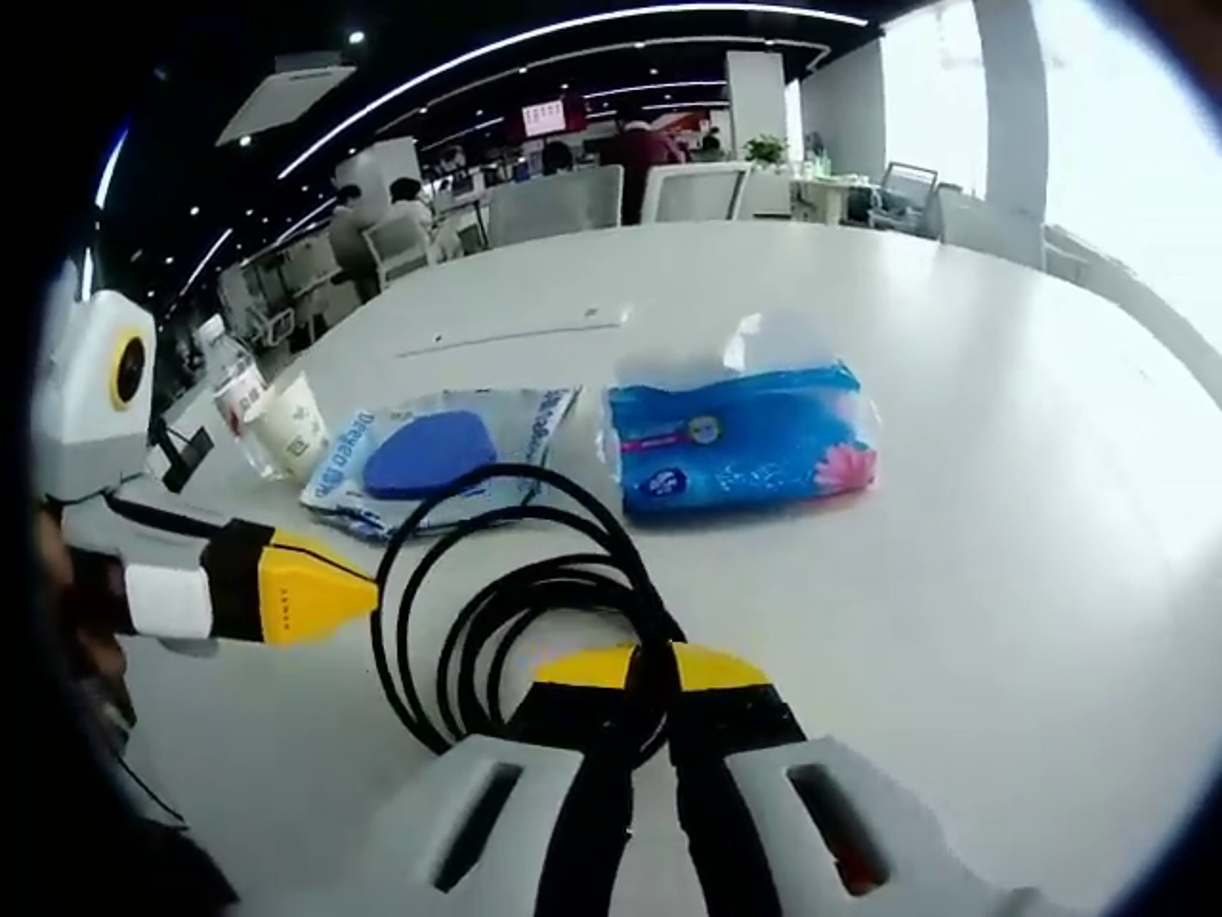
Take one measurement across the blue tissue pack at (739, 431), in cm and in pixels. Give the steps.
True size ≈ 6.8 cm
Opposite edges: (733, 375), (749, 509)
Size in pixels = √((749 - 733)² + (509 - 375)²) = 135 px
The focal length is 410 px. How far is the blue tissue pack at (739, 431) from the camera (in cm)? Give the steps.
Depth = focal length · true size / size in pixels = 410 · 6.8 / 135 = 20.7 cm
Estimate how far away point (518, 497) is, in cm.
21.9
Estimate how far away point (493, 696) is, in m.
0.140
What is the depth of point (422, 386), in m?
0.346
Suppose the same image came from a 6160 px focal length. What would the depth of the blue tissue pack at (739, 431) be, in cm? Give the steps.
Depth = focal length · true size / size in pixels = 6160 · 6.8 / 135 = 310.3 cm
